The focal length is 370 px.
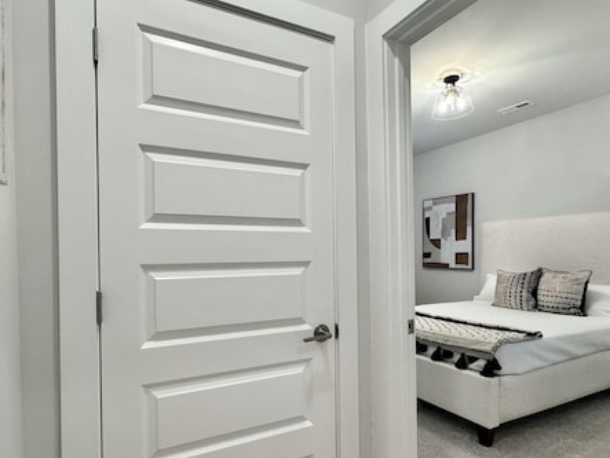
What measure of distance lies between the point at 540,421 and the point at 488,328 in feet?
2.46

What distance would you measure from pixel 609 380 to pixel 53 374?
12.4ft

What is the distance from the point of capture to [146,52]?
115 cm

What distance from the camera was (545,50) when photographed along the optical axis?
2973 mm

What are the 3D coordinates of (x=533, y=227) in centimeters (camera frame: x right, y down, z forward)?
(250, 2, 427)

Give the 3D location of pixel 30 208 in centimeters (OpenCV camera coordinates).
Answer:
(-75, -5, 97)

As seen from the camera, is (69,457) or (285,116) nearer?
(69,457)

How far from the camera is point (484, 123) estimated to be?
454 cm

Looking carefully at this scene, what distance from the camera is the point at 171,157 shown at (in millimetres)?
1152

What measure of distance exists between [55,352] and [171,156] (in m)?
0.66

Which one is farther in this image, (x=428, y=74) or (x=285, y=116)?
(x=428, y=74)

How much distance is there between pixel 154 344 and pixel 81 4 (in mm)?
993

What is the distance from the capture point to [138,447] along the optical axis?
1.01 meters

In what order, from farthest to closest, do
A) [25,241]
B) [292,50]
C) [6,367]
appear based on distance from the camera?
[292,50] > [25,241] > [6,367]

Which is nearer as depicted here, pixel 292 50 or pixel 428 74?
pixel 292 50

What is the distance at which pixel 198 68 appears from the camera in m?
1.21

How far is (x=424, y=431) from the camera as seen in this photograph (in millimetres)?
2476

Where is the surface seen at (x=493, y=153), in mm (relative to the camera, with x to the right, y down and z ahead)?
(2295, -896, 4823)

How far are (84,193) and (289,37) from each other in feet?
2.92

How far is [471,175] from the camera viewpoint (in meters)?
5.06

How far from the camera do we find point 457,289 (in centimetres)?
511

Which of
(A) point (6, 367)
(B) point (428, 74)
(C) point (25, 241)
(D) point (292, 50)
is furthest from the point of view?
(B) point (428, 74)

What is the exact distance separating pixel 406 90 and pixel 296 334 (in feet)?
3.42
